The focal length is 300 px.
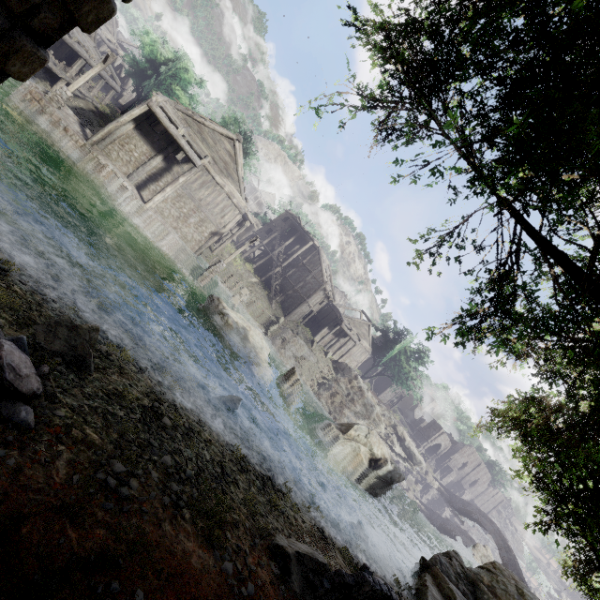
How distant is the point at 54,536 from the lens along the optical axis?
2938 mm

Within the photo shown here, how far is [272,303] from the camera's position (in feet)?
120

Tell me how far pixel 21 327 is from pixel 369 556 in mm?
13804

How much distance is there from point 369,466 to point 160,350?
17.3 meters

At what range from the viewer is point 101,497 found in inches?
148

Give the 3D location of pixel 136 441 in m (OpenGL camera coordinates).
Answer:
(-2.91, -2.51, -5.33)

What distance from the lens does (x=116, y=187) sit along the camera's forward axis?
20.5m

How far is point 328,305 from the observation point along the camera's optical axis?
49438mm

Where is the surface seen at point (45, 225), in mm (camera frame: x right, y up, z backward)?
(-9127, 2673, -10758)

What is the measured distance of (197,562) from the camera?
4.11 metres

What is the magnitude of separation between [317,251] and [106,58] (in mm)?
27503

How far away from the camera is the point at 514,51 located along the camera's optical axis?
263 cm

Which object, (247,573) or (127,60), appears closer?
(247,573)

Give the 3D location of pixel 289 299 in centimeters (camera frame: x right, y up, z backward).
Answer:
(-139, 6, -3856)

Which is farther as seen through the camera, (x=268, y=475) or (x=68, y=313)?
(x=268, y=475)

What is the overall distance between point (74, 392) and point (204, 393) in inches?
241

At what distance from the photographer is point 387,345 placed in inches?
2094

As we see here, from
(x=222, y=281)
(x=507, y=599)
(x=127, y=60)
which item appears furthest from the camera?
(x=127, y=60)

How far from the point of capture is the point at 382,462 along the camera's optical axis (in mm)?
21094

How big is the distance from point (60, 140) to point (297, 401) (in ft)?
72.5

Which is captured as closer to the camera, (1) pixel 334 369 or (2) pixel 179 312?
(2) pixel 179 312

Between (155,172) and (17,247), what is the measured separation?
1720 centimetres

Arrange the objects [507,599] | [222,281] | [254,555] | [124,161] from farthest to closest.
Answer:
[222,281]
[124,161]
[507,599]
[254,555]
